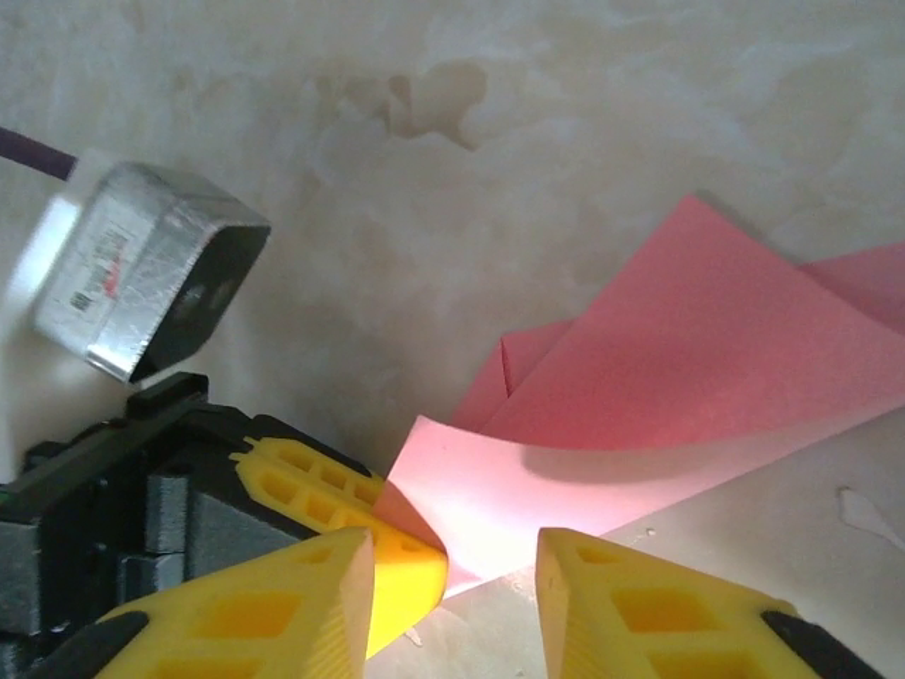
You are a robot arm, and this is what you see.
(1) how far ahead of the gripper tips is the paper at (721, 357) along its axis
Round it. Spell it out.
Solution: two inches
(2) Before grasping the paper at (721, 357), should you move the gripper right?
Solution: yes
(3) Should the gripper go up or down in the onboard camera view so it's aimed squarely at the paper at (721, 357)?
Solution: up
